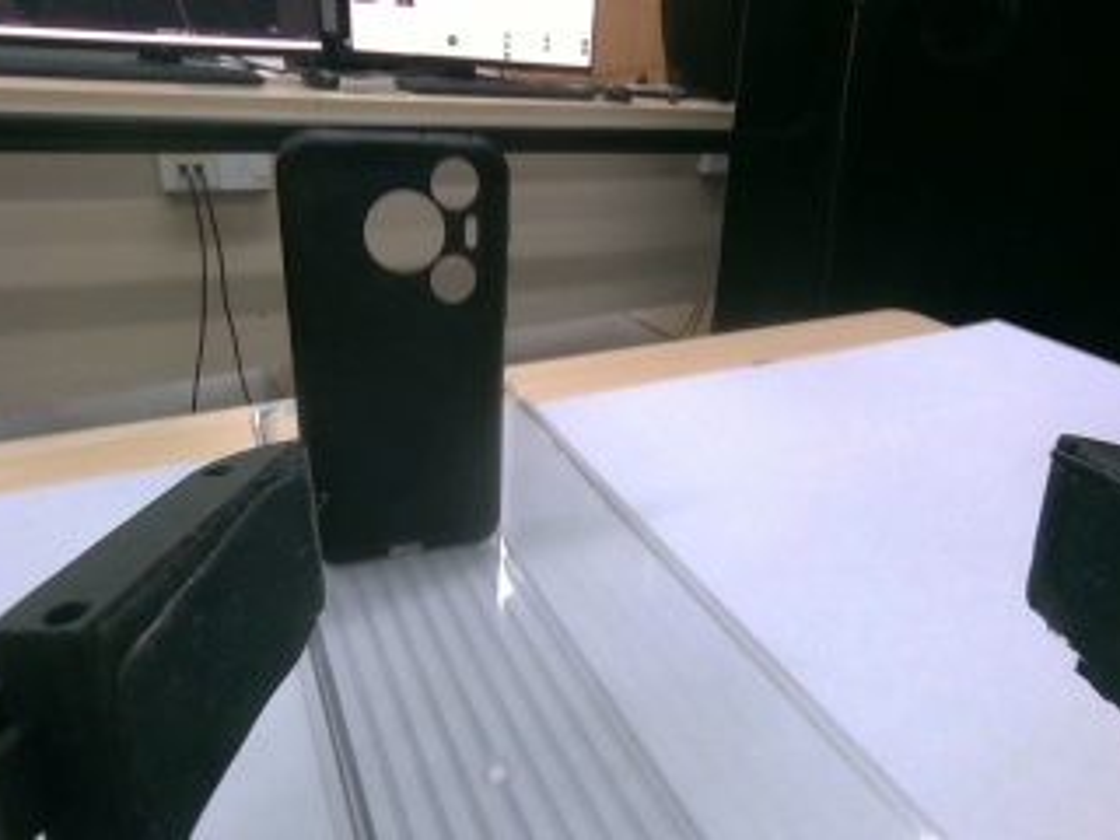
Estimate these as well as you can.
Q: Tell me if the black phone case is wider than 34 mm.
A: yes
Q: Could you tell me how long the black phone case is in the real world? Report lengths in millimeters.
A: About 163 mm.
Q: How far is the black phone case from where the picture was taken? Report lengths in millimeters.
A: The camera is 282 mm from the black phone case.
